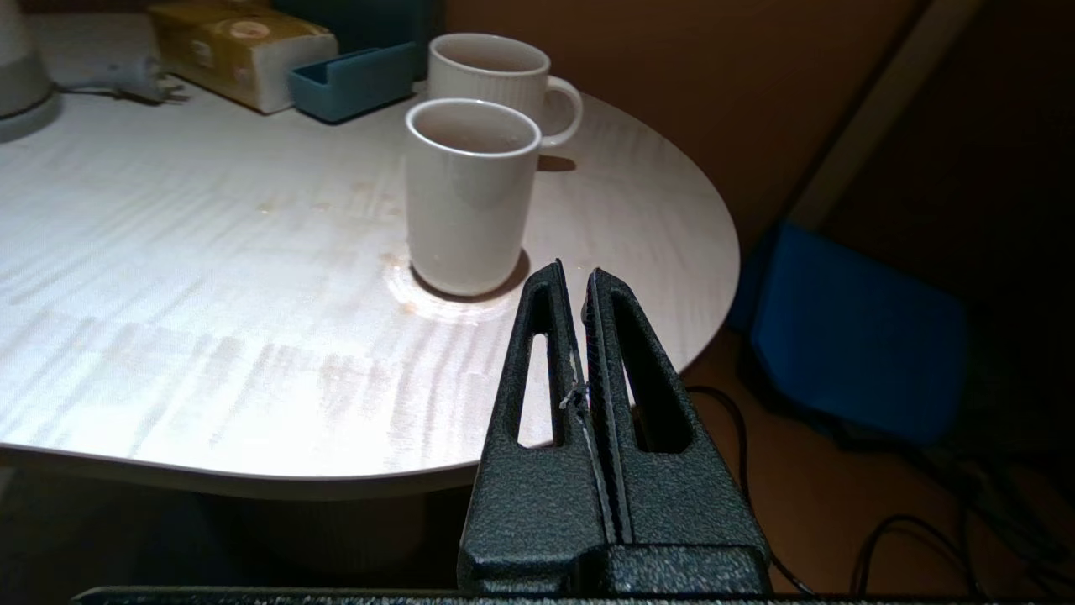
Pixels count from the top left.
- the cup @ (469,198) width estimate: 7 centimetres
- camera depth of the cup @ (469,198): 28 centimetres
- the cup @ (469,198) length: 12 centimetres
